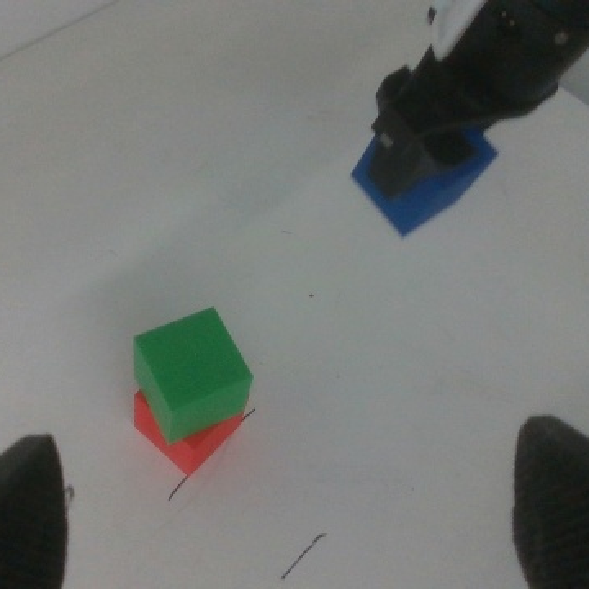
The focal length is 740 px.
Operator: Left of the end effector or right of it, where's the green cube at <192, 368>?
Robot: left
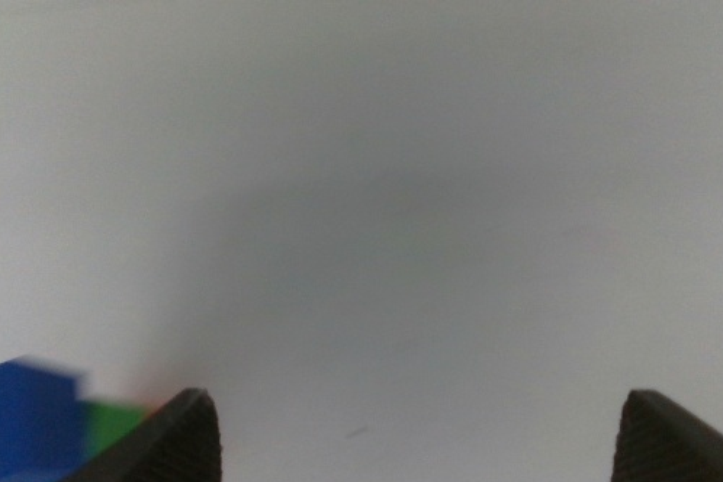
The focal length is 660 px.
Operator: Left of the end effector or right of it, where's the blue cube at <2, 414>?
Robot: left
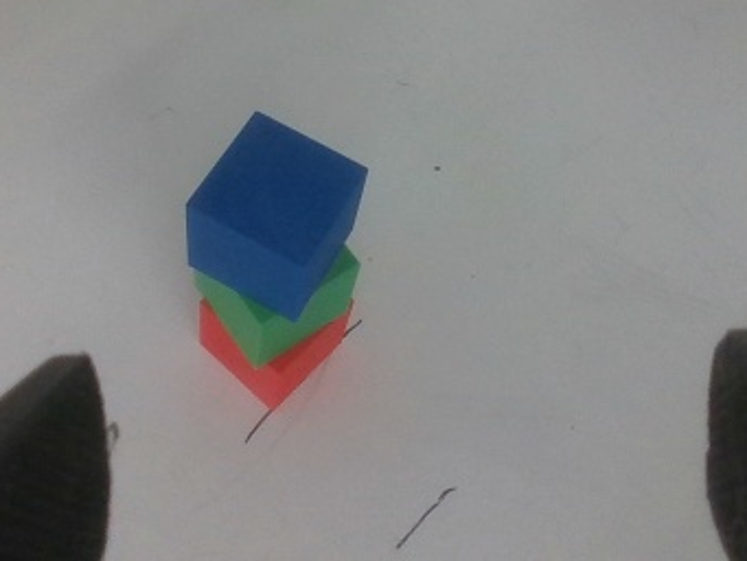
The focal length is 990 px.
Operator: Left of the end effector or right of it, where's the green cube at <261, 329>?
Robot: left
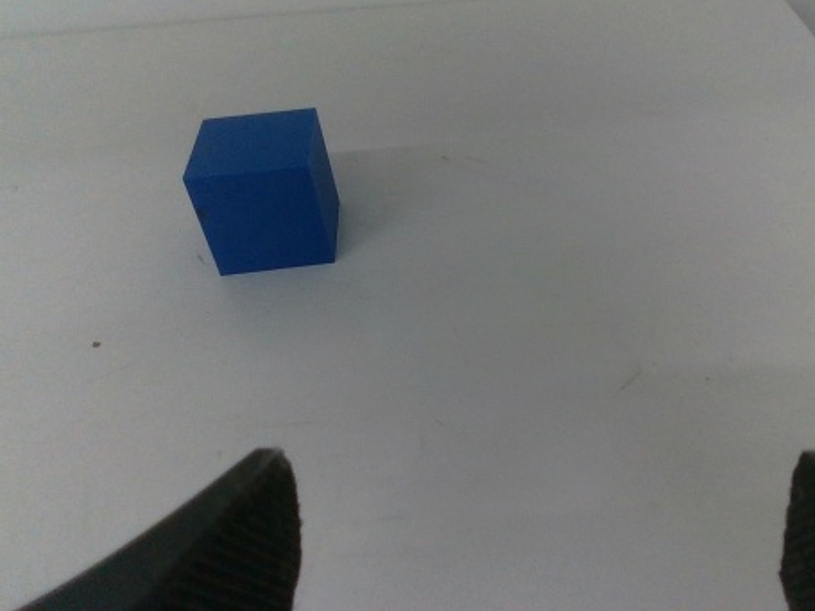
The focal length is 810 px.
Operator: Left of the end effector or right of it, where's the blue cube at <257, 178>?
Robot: left
